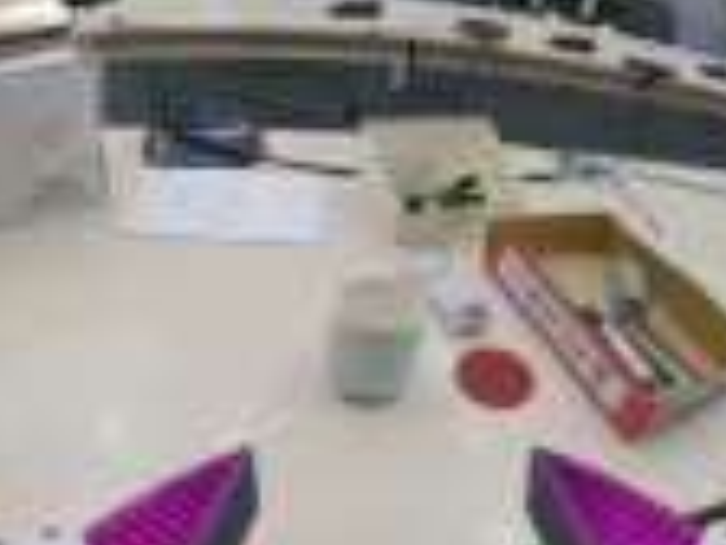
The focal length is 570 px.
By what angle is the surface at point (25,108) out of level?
89°

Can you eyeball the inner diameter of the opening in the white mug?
2.9 inches

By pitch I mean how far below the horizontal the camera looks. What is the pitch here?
36°

